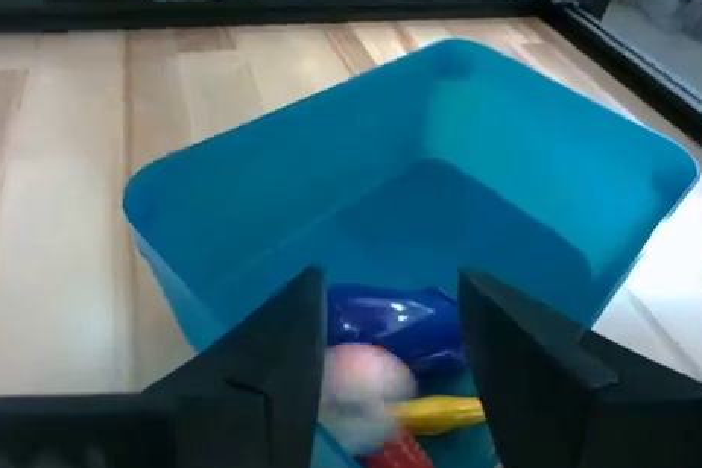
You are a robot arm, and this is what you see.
**side-to-side offset of the blue tupperware seen at (x=445, y=166) from fingertips
(in mm) A rough figure will do.**
right by 38

**How far away does the dark blue toy eggplant seen at (x=395, y=319) sit from the point where this was shot (mm)? A rough figure will do.**
167

**Tool tip moves 250 millimeters along its heading. Still short of the blue tupperware seen at (x=445, y=166) afterwards?**
nope

**Is the robot's tool lined up with the dark blue toy eggplant seen at (x=395, y=319), allowing 20 millimeters of error?**
nope

